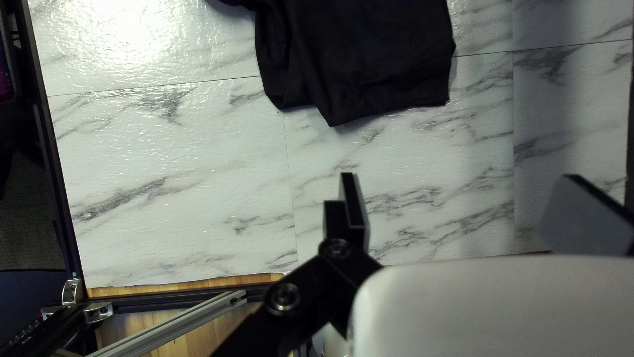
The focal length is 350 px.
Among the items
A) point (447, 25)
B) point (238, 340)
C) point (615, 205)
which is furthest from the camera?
point (447, 25)

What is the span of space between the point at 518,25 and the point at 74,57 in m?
0.574

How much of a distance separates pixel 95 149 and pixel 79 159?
0.088 ft

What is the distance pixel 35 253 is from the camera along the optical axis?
1.438m

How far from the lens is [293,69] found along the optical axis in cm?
43.6

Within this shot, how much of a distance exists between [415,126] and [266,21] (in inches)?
9.20

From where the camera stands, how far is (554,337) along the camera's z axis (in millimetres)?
62

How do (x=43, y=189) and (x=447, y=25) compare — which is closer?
(x=447, y=25)

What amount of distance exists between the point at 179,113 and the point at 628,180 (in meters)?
0.619

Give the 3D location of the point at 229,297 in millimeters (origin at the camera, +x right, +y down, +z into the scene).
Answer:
(-105, 159, 472)

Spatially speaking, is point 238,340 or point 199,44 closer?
point 238,340

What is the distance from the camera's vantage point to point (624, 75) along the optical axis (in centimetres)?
45.7

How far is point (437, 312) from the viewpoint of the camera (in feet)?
0.225

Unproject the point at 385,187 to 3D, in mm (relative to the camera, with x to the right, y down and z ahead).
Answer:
(108, 9, 479)

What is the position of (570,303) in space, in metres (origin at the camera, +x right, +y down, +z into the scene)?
(0.052, 0.024, 0.069)

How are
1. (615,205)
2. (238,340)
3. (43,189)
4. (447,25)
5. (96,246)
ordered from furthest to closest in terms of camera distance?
(43,189)
(96,246)
(447,25)
(615,205)
(238,340)

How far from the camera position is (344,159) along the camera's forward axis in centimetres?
47.2

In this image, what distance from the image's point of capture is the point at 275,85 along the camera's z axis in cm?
45.1

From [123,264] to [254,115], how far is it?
0.282 m

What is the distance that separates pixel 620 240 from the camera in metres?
0.112

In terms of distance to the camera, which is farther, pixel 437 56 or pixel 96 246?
pixel 96 246

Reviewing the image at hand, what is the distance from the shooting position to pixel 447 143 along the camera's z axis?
0.470m

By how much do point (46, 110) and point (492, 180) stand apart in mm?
607
